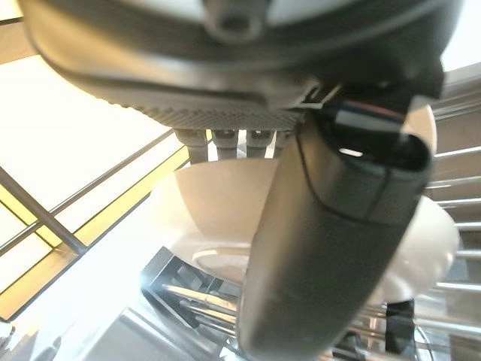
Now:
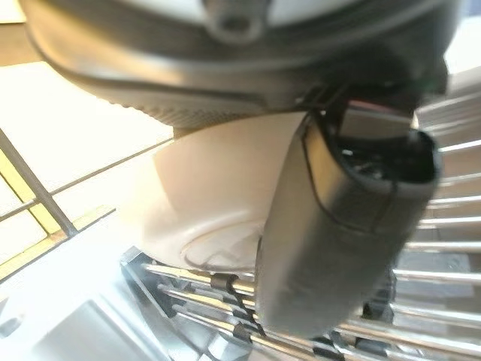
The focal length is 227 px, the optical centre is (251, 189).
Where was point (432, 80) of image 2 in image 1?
on the gripper
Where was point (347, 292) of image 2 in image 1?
on the gripper
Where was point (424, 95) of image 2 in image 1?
on the gripper
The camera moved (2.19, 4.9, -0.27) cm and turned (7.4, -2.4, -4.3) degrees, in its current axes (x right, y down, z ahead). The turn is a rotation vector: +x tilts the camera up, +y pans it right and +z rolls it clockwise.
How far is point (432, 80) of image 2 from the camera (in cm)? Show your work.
In image 1: it moves with the camera, so can't triangulate
Estimated depth ~ 5.3 cm
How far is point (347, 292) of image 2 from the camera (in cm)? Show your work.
In image 1: it moves with the camera, so can't triangulate
Estimated depth ~ 7.9 cm
